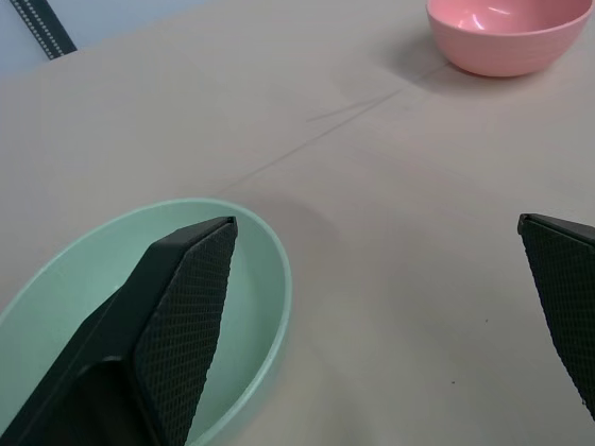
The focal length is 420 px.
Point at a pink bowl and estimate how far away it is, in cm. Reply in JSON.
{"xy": [502, 23], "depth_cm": 41.9}
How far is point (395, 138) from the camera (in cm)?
33.6
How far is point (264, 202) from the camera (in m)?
0.305
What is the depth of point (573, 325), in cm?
7.9
